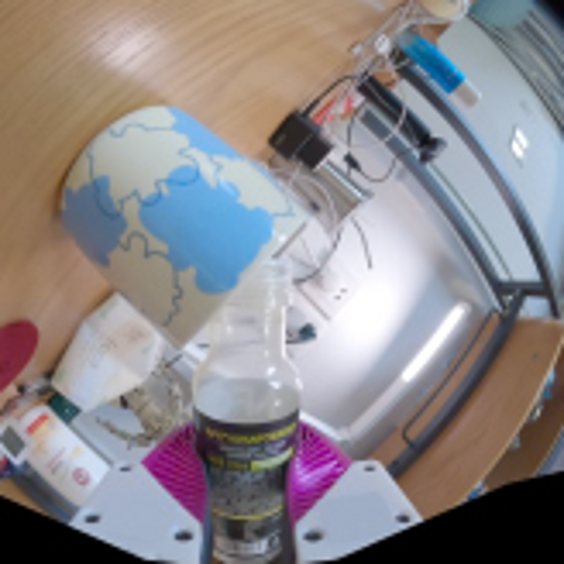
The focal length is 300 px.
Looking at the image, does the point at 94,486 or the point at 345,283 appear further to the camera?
the point at 345,283

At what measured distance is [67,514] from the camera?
0.26 meters

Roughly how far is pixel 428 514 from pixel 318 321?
0.39 m

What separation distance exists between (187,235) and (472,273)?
68.6 cm

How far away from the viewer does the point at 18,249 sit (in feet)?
0.30

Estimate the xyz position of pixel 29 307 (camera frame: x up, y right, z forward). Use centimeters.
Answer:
(-1.3, -14.7, 12.9)

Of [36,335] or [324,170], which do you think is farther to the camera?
[324,170]

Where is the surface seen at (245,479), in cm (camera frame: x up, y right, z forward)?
(-7.5, -1.2, 9.6)

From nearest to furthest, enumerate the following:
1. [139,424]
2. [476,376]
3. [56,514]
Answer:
[56,514], [476,376], [139,424]

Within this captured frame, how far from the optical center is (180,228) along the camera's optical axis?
0.09 metres

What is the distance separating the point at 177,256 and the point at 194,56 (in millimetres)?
91

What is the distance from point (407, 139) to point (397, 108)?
5.0 cm

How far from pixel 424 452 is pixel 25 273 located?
584 millimetres

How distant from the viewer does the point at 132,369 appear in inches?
10.38

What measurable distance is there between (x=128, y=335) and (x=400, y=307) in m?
0.48

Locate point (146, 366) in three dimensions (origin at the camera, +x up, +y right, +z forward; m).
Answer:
(-0.084, -0.133, 0.269)

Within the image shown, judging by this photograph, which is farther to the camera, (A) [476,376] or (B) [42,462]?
(A) [476,376]

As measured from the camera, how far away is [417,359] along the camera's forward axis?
1.494ft

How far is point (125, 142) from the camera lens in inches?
3.53

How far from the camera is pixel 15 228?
0.08m

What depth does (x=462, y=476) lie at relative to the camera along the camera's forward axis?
1.039 feet

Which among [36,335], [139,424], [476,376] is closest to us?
[36,335]

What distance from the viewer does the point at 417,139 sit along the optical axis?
1.162 ft
